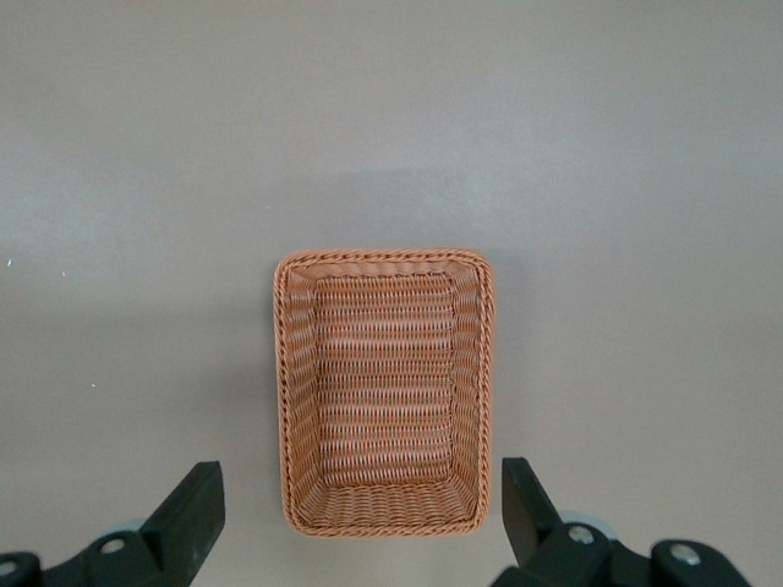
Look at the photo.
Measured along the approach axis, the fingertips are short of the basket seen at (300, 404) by 39.5 cm.
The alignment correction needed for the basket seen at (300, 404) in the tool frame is 9.9 cm left and 11.7 cm down.
